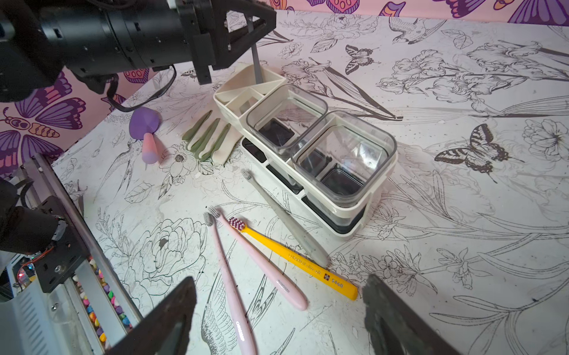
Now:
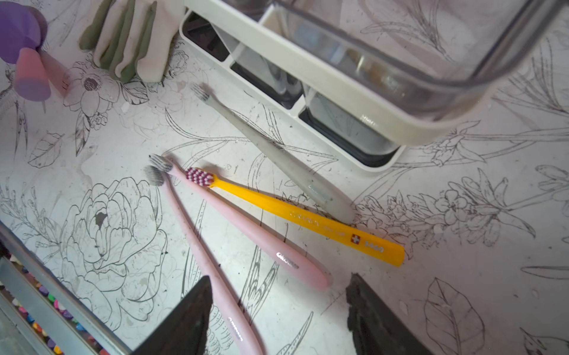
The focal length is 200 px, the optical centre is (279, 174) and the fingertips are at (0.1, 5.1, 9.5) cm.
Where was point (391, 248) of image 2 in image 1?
[347, 286]
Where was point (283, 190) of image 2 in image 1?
[286, 240]
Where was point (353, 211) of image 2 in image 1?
[328, 261]
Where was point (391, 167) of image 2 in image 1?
[352, 236]
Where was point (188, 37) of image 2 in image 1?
[244, 147]
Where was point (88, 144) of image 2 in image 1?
[168, 193]
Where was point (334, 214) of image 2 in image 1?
[316, 260]
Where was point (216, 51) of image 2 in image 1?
[259, 156]
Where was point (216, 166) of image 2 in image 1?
[247, 219]
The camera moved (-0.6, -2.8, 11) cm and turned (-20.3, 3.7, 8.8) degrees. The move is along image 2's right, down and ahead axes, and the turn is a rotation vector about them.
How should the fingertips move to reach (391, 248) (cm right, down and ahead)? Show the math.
In image 1: (347, 286)
Lens distortion: small
With the camera's turn undone = (347, 286) rotated by (20.3, -3.7, -8.8) degrees = (335, 196)
Disparity in x = 335 - 391 = -56 px
Pixels from centre = 335 - 279 = 56 px
Depth = (focal length * move right - pixels from centre * move ahead) / disparity = (200 * (-0.6) - 56 * 11) / (-56) = (-120 - 616) / (-56) = -736 / (-56) = 13.1 cm
Right of the camera: about 7.3 cm
Down from the camera: about 4.6 cm
Offset = (right, down, depth) - fingertips = (7.3, 4.6, 13.1) - (0.1, 5.1, 9.5) = (7.2, -0.5, 3.6) cm
Between the fingers? no
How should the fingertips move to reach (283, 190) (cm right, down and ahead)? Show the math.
In image 1: (286, 240)
Lens distortion: small, but non-square pixels can throw off triangulation
Estimated depth: about 16.8 cm
Right of the camera = (x - centre x) * depth / focal length = (283 - 279) * 16.8 / 200 = 0.3 cm
Down from the camera = (y - centre y) * depth / focal length = (190 - 174) * 16.8 / 200 = 1.3 cm
Offset = (right, down, depth) - fingertips = (0.3, 1.3, 16.8) - (0.1, 5.1, 9.5) = (0.2, -3.8, 7.3) cm
Between the fingers? no
